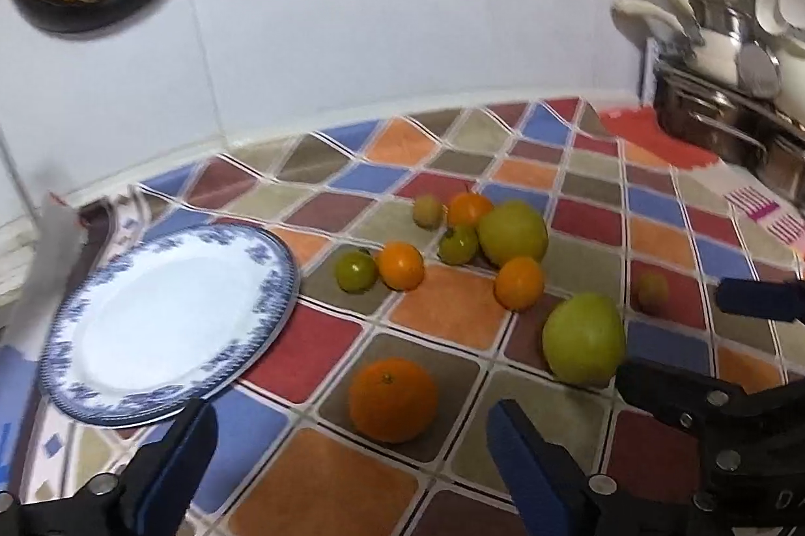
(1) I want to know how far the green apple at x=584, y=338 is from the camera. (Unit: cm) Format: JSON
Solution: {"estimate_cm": 17.3}
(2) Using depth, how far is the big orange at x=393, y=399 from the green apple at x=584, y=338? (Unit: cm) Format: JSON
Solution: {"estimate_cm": 10.0}
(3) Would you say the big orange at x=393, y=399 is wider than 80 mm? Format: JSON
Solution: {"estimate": false}
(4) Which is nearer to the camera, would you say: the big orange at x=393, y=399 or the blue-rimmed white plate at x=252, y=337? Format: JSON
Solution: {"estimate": "big orange"}
